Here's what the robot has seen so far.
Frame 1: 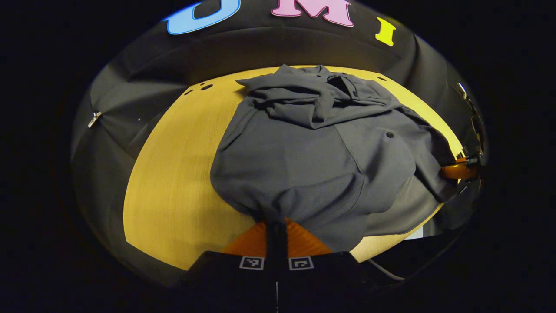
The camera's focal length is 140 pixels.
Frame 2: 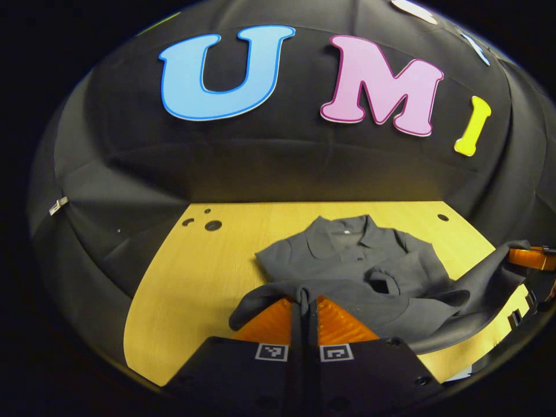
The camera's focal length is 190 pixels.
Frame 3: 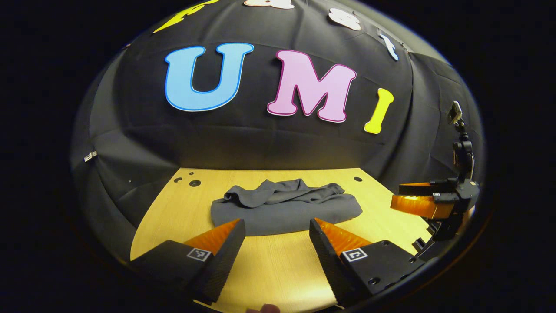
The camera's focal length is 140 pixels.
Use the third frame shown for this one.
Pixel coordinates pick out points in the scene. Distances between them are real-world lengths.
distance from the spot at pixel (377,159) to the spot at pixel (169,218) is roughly 1176 mm
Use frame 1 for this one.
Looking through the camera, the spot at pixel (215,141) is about 234 mm away.
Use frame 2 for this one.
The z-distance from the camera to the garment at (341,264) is 375 mm.
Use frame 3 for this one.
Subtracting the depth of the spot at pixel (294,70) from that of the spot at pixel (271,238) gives -56 mm.
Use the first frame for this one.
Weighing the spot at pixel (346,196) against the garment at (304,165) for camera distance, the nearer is the spot at pixel (346,196).
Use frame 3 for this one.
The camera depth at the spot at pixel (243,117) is 496 mm.
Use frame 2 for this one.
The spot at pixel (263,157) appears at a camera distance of 500 mm.
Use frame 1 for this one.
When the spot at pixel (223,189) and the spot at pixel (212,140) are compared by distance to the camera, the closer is the spot at pixel (223,189).
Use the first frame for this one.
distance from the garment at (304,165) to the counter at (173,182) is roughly 212 mm
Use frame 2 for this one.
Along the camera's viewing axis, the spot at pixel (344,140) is 452 mm out.
